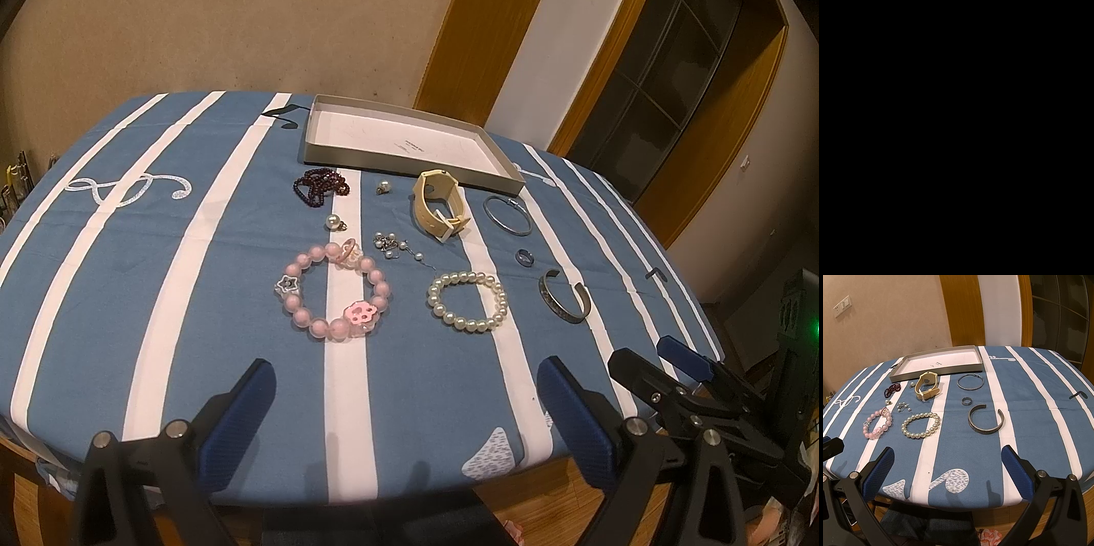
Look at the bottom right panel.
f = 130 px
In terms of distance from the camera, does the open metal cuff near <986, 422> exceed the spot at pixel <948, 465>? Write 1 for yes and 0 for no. 1
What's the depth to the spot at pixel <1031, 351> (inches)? Roughly 19.2 in
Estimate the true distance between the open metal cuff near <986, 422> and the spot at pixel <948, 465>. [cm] Roughly 10.5 cm
